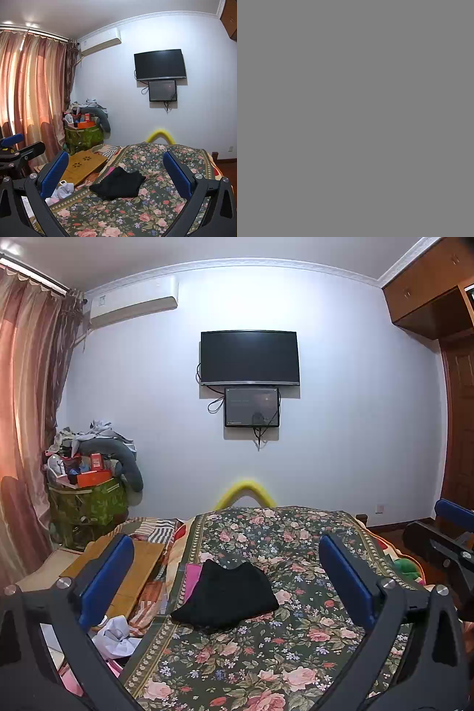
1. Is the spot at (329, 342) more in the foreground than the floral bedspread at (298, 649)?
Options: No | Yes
No
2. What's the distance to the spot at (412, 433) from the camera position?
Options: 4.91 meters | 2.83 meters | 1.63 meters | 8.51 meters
1.63 meters
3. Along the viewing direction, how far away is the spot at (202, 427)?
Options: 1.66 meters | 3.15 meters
1.66 meters
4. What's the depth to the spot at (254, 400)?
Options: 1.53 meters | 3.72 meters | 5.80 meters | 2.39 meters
1.53 meters
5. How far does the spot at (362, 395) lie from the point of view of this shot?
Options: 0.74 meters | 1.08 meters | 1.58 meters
1.58 meters
